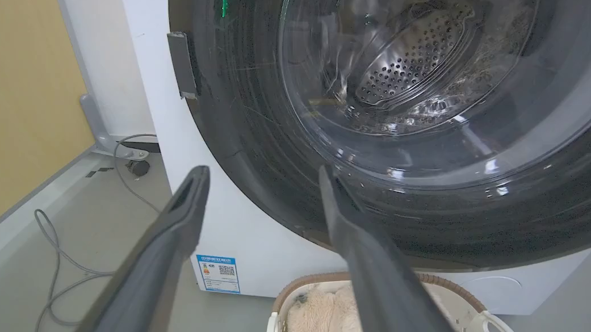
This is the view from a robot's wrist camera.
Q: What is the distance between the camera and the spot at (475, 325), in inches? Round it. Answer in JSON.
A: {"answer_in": 16}
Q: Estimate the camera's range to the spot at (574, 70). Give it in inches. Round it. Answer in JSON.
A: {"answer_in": 11}
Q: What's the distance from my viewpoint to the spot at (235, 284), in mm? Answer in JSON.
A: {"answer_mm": 515}
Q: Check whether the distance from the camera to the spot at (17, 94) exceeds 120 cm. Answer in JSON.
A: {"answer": false}
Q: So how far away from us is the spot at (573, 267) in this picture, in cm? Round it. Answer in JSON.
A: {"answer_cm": 44}
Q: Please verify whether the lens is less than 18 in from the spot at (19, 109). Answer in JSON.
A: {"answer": false}
